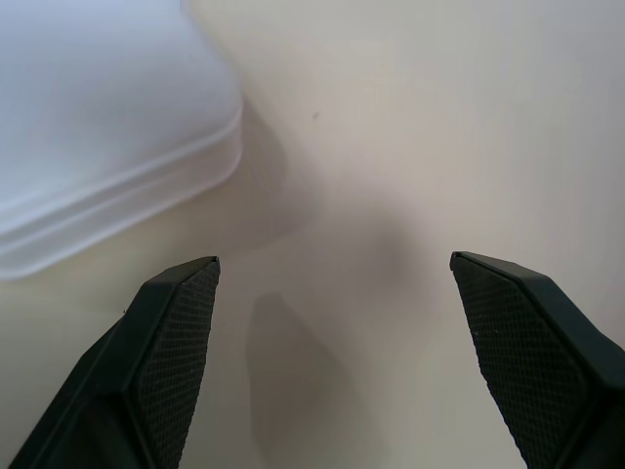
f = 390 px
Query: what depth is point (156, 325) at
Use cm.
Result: Around 6.4 centimetres.
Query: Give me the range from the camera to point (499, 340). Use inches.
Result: 3.1 inches from the camera.
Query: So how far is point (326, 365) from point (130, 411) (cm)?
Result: Close to 6.7 centimetres.
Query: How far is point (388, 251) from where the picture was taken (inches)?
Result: 5.2 inches.
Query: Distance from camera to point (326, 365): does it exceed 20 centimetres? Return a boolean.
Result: false
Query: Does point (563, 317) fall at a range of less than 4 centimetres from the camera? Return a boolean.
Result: false
